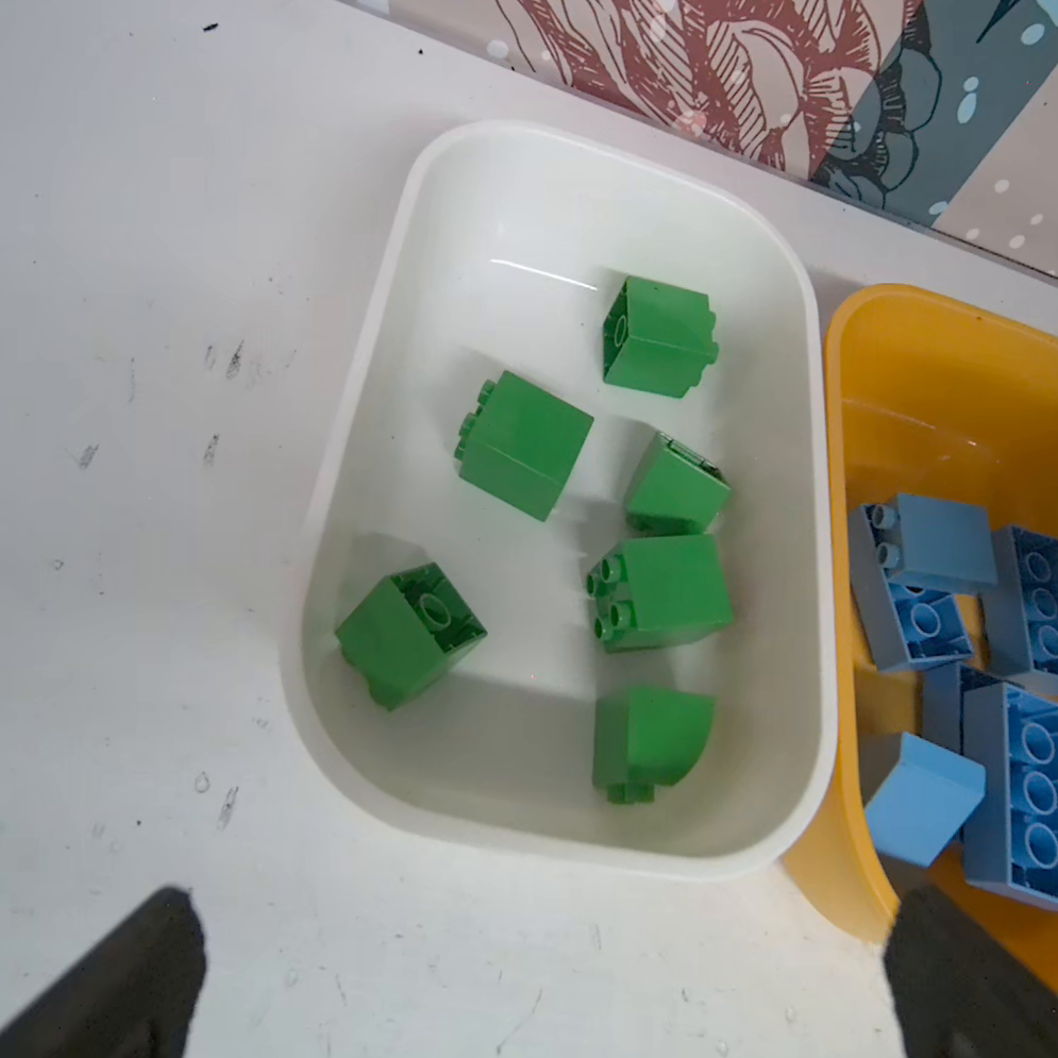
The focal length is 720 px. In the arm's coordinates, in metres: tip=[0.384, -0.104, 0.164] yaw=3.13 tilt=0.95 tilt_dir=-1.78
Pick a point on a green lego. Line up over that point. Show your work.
Green lego: pixel (519, 432)
Where the gripper would land: (404, 901)
Gap right in the picture ≈ 0.026 m
Gap up in the picture ≈ 0.143 m
Picture right, in the arm's axes = (cos(yaw), sin(yaw)) = (cos(3.13), sin(3.13)) = (-1.000, 0.012)
Picture up, in the arm's axes = (-sin(yaw), cos(yaw)) = (-0.012, -1.000)
Move = gap right × picture right + gap up × picture up = 0.026 × (-1.000, 0.012) + 0.143 × (-0.012, -1.000) = (-0.028, -0.143) m
Target = tip + move = (0.384, -0.104) + (-0.028, -0.143) = (0.356, -0.247) m
Length of the move = √((-0.028)² + (-0.143)²) = 0.146 m
Lined up before the move (within 0.02 m)? 0.146 ≥ 0.02, so no
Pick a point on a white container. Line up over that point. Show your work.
White container: pixel (534, 215)
Where the gripper would land: (404, 901)
Gap right in the picture ≈ 0.032 m
Gap up in the picture ≈ 0.247 m
Picture right, in the arm's axes = (cos(yaw), sin(yaw)) = (cos(3.13), sin(3.13)) = (-1.000, 0.012)
Picture up, in the arm's axes = (-sin(yaw), cos(yaw)) = (-0.012, -1.000)
Move = gap right × picture right + gap up × picture up = 0.032 × (-1.000, 0.012) + 0.247 × (-0.012, -1.000) = (-0.035, -0.247) m
Target = tip + move = (0.384, -0.104) + (-0.035, -0.247) = (0.349, -0.351) m
Length of the move = √((-0.035)² + (-0.247)²) = 0.249 m
Lined up before the move (within 0.02 m)? 0.249 ≥ 0.02, so no
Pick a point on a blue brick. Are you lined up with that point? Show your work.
Blue brick: pixel (1029, 609)
Where the gripper would land: (404, 901)
Gap right in the picture ≈ 0.255 m
Gap up in the picture ≈ 0.103 m
Picture right, in the arm's axes = (cos(yaw), sin(yaw)) = (cos(3.13), sin(3.13)) = (-1.000, 0.012)
Picture up, in the arm's axes = (-sin(yaw), cos(yaw)) = (-0.012, -1.000)
Move = gap right × picture right + gap up × picture up = 0.255 × (-1.000, 0.012) + 0.103 × (-0.012, -1.000) = (-0.256, -0.100) m
Target = tip + move = (0.384, -0.104) + (-0.256, -0.100) = (0.128, -0.204) m
Length of the move = √((-0.256)² + (-0.100)²) = 0.275 m
Lined up (within 0.02 m)? 0.275 ≥ 0.02, so no
